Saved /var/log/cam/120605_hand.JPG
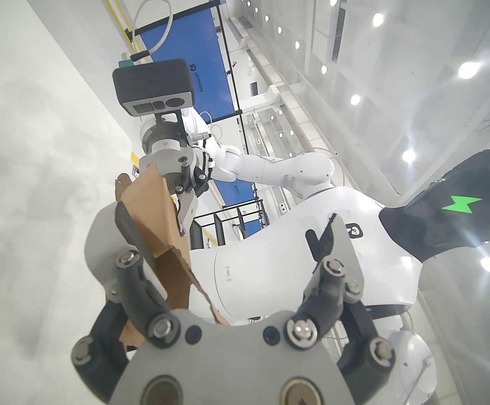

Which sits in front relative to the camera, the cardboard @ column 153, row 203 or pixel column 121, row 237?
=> pixel column 121, row 237
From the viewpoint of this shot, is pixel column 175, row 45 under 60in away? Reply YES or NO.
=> NO.
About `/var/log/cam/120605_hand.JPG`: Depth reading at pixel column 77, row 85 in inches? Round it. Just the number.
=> 17
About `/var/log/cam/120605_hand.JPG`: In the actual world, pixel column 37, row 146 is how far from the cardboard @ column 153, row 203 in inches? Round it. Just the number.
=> 13
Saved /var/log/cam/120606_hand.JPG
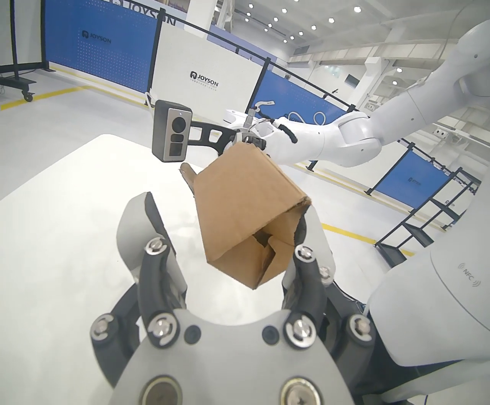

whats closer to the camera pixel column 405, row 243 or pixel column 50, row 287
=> pixel column 50, row 287
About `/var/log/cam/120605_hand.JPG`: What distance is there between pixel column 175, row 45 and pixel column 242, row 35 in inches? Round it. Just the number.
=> 209
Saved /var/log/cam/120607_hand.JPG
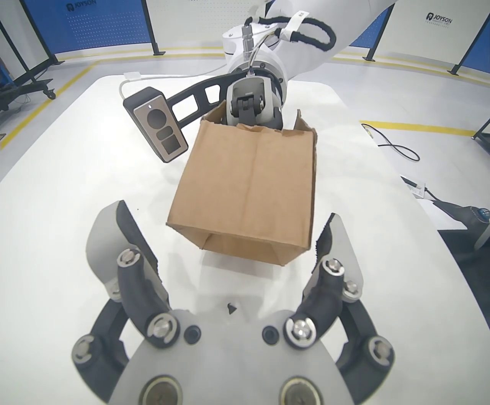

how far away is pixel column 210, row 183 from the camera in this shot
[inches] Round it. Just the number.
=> 4
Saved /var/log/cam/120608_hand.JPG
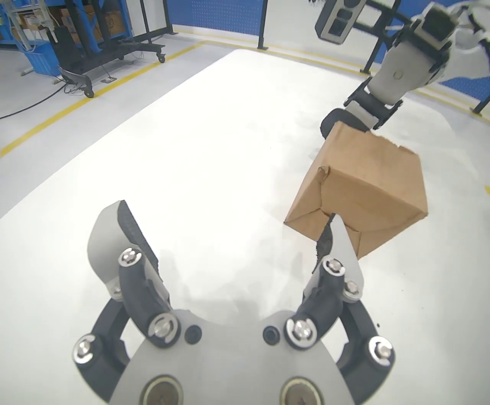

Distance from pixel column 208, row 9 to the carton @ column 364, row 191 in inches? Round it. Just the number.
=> 140
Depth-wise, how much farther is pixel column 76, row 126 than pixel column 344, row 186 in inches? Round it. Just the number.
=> 44
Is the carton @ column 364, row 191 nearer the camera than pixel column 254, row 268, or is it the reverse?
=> carton @ column 364, row 191
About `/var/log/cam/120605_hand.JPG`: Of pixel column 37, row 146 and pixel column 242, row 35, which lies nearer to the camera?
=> pixel column 37, row 146
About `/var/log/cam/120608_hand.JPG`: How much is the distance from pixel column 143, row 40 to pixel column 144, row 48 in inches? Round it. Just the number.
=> 28
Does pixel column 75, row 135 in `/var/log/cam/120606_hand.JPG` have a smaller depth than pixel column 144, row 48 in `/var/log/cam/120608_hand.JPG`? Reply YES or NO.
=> YES.
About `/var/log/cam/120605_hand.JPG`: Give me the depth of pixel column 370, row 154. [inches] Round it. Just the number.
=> 161
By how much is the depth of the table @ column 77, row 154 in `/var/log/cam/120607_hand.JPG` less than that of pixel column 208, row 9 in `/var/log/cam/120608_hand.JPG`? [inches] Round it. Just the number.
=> 83
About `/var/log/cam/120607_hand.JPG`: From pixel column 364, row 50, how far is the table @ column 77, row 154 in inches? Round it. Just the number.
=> 142
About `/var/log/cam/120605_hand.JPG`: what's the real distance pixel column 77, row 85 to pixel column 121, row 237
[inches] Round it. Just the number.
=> 22
